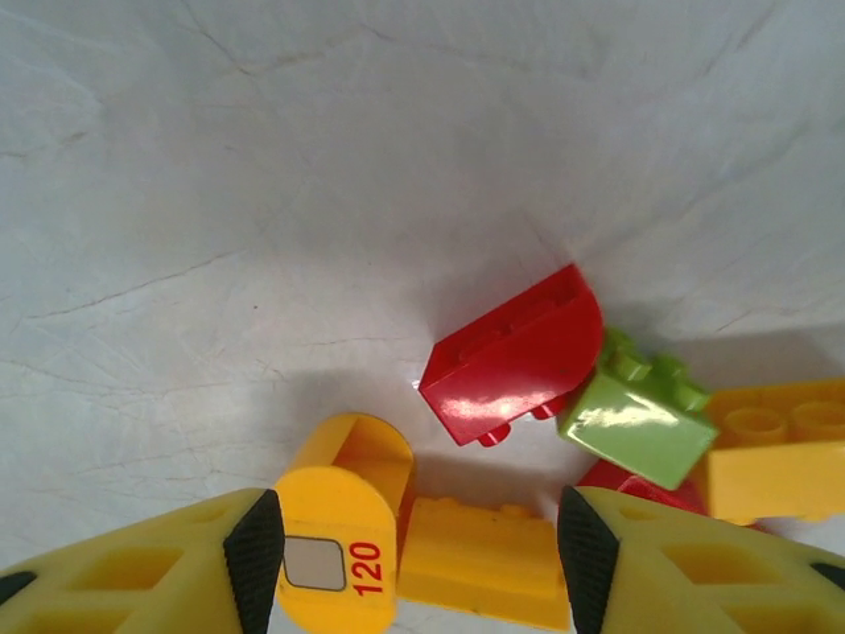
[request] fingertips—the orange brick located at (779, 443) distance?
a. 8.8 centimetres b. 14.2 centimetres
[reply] a
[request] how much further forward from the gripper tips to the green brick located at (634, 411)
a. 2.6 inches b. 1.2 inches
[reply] b
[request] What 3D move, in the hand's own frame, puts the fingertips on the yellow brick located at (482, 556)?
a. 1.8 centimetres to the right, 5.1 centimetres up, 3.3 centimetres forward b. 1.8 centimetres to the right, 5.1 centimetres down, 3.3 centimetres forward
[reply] b
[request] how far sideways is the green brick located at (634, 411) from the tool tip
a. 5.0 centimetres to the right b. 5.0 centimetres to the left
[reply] a
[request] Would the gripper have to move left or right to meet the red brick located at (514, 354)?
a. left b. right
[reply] b
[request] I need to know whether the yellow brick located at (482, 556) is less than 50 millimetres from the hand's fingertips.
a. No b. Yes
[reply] a
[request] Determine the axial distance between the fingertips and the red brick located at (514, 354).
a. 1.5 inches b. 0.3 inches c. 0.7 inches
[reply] a
